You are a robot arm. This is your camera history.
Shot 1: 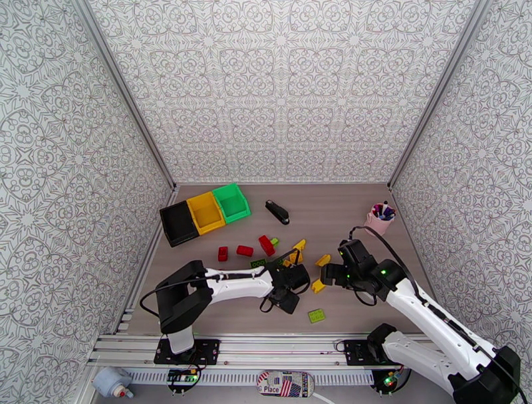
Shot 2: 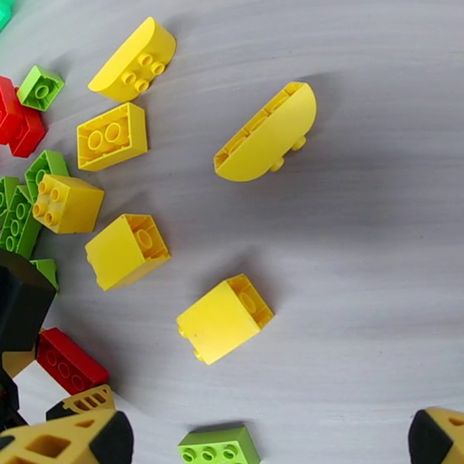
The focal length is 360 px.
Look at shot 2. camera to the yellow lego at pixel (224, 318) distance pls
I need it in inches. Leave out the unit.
7.1
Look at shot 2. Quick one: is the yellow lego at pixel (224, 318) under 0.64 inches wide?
nope
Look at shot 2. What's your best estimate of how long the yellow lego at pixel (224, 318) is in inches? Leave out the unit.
1.9
